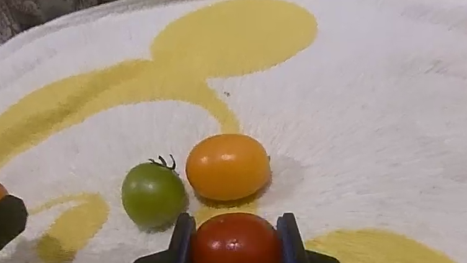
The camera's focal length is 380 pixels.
With the gripper opened to 91 millimeters, will the orange-yellow tomato at (228, 167) fit between the fingers? True or false? -> true
between the orange-yellow tomato at (228, 167) and the red tomato at (235, 249) which is further from camera -> orange-yellow tomato
